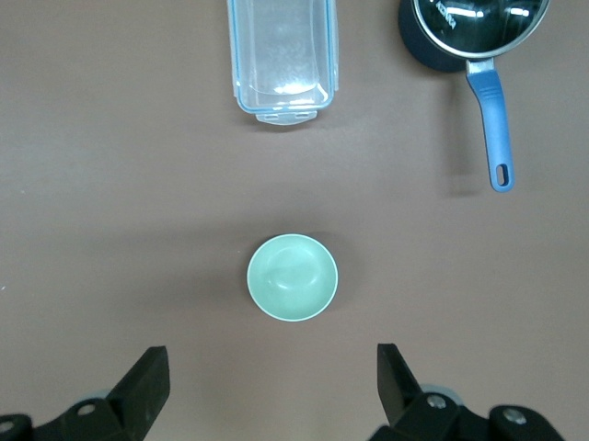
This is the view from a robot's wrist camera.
What is the distance between the camera and the green bowl? Round it. Around 58cm.
From this photo, how wide is the green bowl? Round it. Looks like 14cm.
How far is the blue handle from me, looking through this camera? Round it. I'd say 45cm.
